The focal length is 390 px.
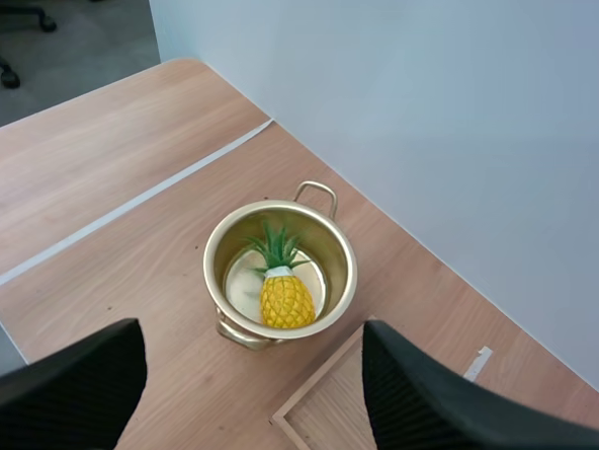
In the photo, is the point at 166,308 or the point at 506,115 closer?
the point at 506,115

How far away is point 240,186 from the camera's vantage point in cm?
55.8

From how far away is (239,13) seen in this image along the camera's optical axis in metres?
0.56

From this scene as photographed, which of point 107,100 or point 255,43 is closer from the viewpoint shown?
point 255,43

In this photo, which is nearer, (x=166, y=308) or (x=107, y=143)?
(x=166, y=308)

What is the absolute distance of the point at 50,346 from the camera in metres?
0.40

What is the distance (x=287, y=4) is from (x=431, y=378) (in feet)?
1.67

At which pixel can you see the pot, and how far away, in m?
(345, 258), 0.441 m

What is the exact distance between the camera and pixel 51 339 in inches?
16.06

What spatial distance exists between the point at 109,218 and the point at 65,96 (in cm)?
142.2

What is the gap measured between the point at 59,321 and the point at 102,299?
4.8 cm

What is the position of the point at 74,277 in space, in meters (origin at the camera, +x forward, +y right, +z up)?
(0.448, -0.260, -0.060)

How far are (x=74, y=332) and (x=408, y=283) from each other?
0.40 metres

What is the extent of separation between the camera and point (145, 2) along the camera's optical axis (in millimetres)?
2061

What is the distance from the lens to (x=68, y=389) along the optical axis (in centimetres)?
7.9

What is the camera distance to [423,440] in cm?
7.2

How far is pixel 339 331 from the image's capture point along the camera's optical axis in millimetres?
463

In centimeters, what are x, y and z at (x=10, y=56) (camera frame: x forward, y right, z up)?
(168.4, -124.8, 72.8)
